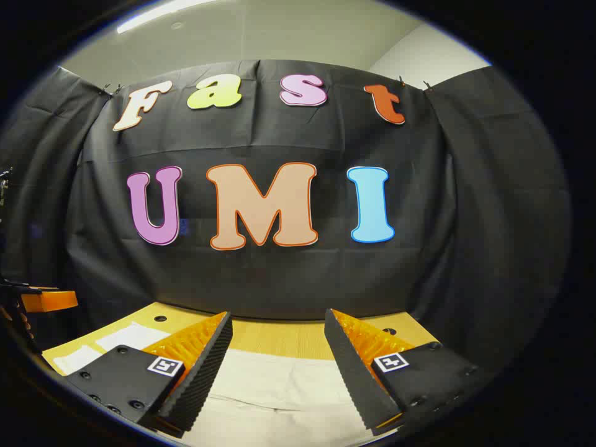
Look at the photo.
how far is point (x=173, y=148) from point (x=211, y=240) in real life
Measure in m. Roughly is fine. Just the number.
0.37

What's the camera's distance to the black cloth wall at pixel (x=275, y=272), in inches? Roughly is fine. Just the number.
21

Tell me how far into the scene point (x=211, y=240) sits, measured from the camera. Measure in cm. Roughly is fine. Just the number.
52

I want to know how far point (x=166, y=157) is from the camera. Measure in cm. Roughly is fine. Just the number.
50

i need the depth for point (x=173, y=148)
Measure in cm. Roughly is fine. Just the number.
50

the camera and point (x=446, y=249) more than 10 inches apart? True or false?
True.

